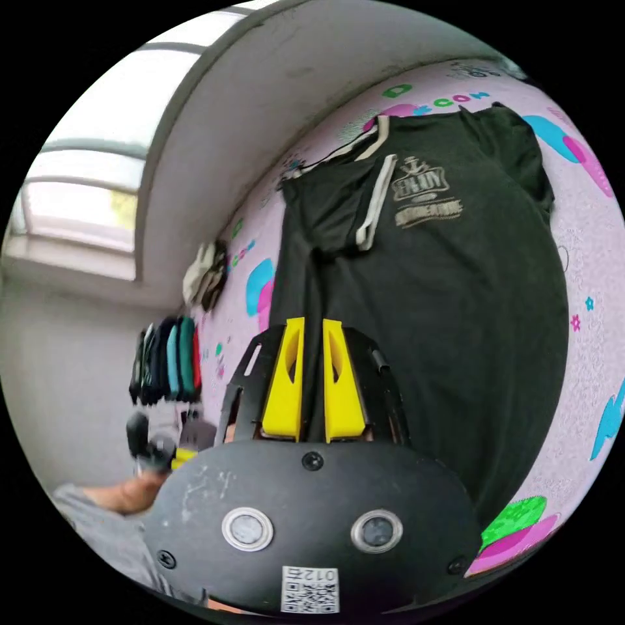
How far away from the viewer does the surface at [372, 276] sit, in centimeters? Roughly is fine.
About 24 centimeters from the camera.

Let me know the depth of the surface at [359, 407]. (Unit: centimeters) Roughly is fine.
7 centimeters.

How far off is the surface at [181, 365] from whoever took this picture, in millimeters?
About 751 millimeters from the camera.

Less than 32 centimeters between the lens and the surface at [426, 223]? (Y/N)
Y

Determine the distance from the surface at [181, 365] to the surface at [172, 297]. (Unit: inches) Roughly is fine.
Approximately 42 inches.

